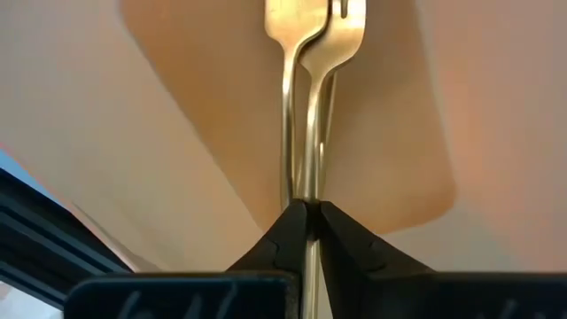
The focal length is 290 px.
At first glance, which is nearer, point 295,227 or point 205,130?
point 295,227

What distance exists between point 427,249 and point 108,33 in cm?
19.5

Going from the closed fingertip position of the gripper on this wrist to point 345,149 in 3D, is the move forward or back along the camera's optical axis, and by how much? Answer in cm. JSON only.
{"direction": "forward", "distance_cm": 2.8}

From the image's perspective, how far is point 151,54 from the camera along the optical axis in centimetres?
11.9

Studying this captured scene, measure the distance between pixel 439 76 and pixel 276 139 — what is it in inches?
2.93

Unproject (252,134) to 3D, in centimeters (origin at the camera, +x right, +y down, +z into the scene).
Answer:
(-1.6, -1.3, 13.4)

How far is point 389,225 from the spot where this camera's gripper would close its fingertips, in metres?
0.071

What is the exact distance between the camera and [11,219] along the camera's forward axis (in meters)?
0.155

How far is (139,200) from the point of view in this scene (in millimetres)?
156

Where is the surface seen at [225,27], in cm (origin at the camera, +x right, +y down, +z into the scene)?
(-2.4, -5.3, 11.2)

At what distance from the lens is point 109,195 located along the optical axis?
0.506ft

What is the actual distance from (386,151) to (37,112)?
0.549ft

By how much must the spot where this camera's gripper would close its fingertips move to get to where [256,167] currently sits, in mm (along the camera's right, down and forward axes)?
(-25, -16, 33)

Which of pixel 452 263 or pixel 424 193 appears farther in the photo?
pixel 452 263

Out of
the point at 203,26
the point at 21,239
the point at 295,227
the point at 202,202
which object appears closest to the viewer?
the point at 295,227

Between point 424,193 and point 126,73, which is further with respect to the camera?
point 424,193

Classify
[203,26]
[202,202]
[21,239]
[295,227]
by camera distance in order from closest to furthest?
[295,227], [203,26], [202,202], [21,239]

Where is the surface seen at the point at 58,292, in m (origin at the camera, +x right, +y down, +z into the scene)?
(-0.147, 0.085, 0.184)

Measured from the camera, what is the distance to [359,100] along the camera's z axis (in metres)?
0.125

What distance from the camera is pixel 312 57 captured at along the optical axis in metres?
0.105

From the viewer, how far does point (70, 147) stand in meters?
0.142

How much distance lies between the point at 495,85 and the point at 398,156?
0.049m

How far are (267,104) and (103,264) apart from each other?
141mm

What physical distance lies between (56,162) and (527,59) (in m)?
0.222

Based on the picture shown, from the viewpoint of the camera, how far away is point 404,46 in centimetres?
11.3

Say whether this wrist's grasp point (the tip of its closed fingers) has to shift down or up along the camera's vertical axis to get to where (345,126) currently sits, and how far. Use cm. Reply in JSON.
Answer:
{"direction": "up", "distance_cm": 3.5}

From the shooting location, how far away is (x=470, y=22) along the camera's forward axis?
108 millimetres
